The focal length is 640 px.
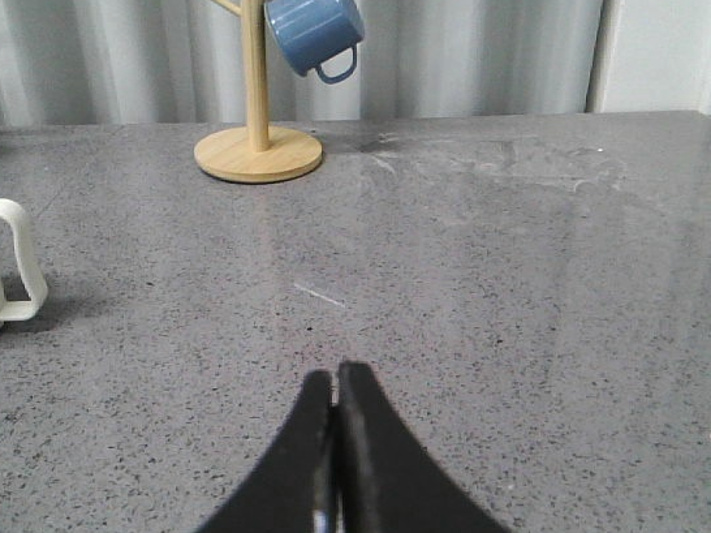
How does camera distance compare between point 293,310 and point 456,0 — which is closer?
point 293,310

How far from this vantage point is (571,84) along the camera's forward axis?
76.0cm

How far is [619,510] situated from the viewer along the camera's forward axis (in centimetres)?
28.6

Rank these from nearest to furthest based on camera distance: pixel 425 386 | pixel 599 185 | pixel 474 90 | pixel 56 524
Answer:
pixel 56 524 → pixel 425 386 → pixel 599 185 → pixel 474 90

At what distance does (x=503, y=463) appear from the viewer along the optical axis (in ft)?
1.007

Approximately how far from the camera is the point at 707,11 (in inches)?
28.01

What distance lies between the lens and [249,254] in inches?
18.73

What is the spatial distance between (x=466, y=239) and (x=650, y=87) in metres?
0.409

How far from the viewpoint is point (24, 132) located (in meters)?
0.717

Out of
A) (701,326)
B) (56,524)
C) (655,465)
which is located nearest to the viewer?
(56,524)

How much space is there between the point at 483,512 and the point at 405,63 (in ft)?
2.421

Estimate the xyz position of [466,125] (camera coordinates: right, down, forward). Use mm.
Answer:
(127, -160, 732)

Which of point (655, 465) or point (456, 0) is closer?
point (655, 465)

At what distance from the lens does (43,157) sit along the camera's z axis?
64.8 centimetres

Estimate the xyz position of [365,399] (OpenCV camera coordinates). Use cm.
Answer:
(0.1, 2.0, 10.0)

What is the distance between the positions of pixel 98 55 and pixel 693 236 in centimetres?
62.7

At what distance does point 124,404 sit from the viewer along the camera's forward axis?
33.7cm

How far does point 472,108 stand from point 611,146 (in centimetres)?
17.7

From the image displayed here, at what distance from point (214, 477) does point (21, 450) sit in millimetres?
98

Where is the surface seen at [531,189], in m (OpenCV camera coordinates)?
(0.158, -0.069, 0.579)

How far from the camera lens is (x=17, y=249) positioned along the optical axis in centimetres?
36.4

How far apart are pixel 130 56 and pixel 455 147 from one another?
376 mm
